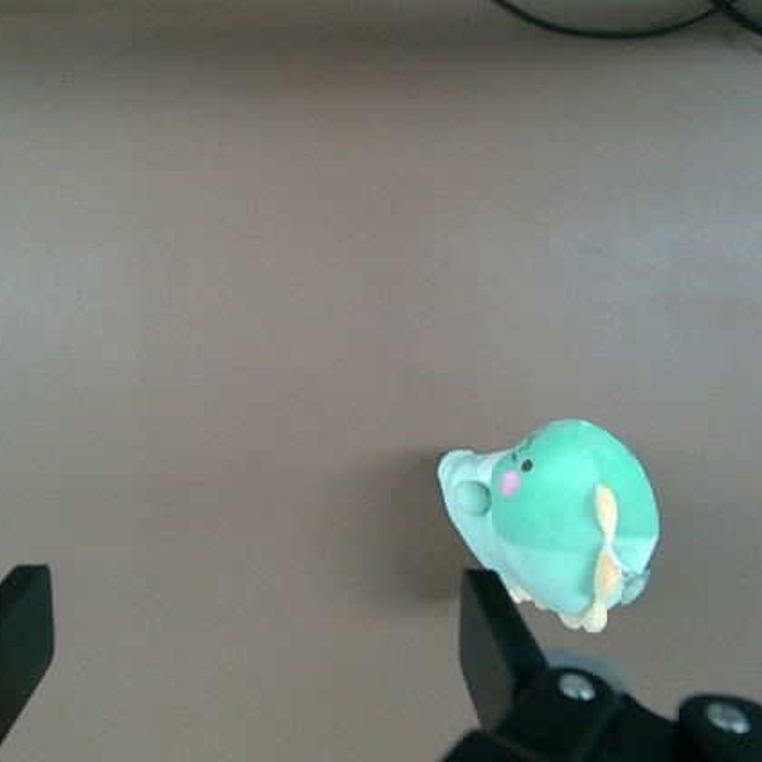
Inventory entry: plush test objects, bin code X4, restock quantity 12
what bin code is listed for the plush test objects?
Bin code X4

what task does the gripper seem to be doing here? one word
Grasping

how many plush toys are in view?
Just one

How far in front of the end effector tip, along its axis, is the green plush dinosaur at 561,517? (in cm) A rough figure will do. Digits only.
25

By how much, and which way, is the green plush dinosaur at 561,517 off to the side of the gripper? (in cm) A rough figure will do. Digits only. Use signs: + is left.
-17

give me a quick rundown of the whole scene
A round mint-green plush toy with a pink cheek lies on a plain greyish-beige surface, next to one of the black gripper jaws. The other jaw shows at the left edge, and a dark cable runs along the top right. The rest of the surface is empty.

